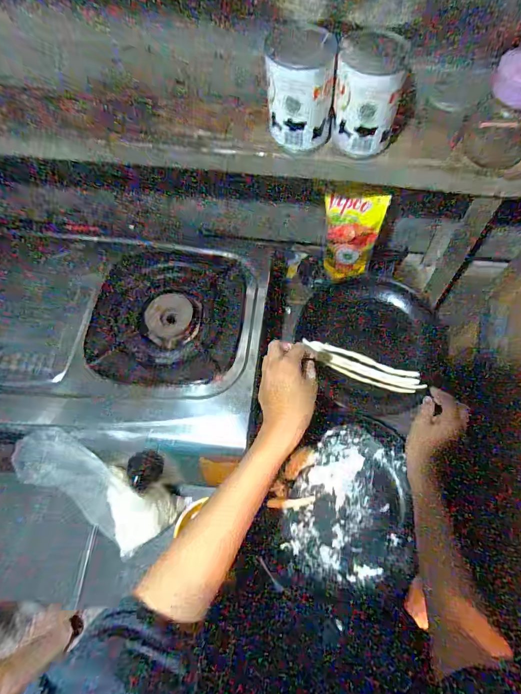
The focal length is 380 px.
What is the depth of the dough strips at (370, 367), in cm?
63.3
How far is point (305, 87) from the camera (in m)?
0.39
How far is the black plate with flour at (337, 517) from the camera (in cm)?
55.2
